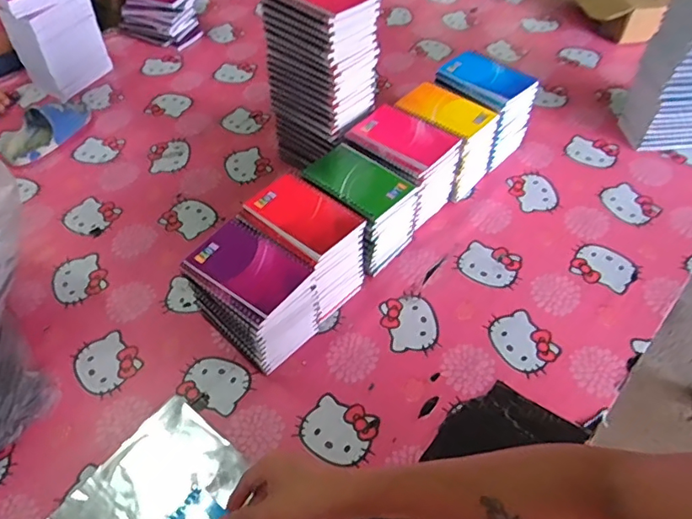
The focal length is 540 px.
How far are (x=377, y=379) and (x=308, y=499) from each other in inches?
8.27

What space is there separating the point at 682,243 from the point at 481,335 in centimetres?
38.2

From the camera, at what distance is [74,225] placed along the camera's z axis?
2.732 ft

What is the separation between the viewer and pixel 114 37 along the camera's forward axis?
1.18m

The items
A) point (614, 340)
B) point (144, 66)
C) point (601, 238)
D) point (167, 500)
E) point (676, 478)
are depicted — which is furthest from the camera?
point (144, 66)

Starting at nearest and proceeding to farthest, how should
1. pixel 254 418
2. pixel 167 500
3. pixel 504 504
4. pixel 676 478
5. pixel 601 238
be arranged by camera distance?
pixel 676 478
pixel 504 504
pixel 167 500
pixel 254 418
pixel 601 238

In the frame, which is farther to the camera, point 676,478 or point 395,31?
point 395,31

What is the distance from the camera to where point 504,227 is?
32.58 inches

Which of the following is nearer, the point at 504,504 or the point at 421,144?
the point at 504,504

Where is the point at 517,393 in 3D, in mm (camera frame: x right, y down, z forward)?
(206, 160, 652)

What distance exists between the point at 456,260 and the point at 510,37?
721mm

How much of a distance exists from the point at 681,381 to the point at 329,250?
1670 millimetres

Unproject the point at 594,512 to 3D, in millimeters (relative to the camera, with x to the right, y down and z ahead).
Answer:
(188, 192, 414)

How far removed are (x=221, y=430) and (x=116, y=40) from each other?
95.8 cm

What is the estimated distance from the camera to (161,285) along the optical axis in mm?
747

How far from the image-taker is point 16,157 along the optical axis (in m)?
0.91

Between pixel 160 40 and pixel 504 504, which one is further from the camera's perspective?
pixel 160 40

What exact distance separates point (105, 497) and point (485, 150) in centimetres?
70.5

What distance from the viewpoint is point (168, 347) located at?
0.69m

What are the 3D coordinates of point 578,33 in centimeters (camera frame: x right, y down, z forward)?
(50.9, -49.7, 120.0)

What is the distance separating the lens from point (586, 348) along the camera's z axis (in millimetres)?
695

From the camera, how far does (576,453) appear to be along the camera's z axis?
1.449 feet

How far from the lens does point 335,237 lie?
25.43 inches
